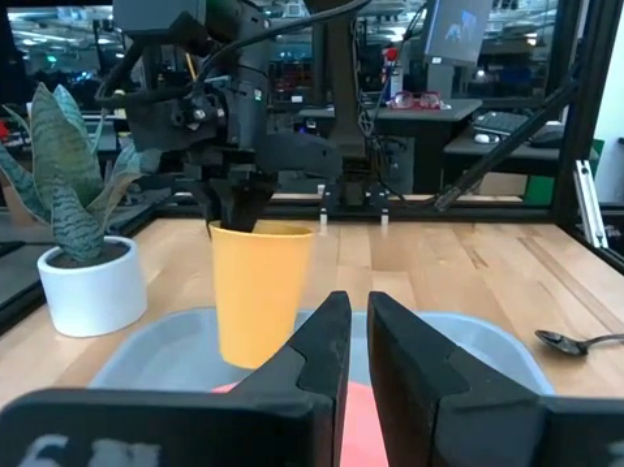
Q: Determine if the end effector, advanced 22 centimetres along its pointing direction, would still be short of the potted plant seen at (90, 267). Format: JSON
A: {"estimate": true}
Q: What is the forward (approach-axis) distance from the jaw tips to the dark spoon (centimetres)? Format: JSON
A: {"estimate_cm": 24}
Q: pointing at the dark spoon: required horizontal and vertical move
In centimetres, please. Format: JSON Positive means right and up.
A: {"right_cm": 23, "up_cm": -18}
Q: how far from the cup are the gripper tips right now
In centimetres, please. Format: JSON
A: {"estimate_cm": 20}
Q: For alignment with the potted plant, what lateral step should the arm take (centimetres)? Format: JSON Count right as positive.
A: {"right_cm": -25}
